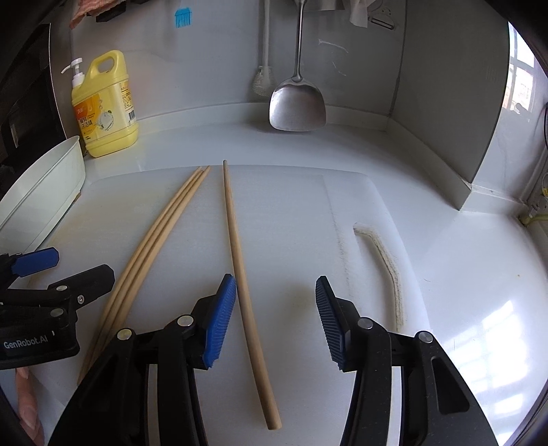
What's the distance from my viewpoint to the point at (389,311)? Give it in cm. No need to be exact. Somewhere near 12 centimetres.
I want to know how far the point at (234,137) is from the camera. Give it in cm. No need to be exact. Depth: 32 centimetres.
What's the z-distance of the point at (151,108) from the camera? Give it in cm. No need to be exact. About 34 centimetres from the camera.
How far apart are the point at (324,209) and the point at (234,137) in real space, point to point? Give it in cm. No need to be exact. Somewhere around 22 centimetres.
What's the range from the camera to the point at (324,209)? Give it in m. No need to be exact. The depth is 0.18 metres.
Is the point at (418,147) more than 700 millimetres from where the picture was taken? no
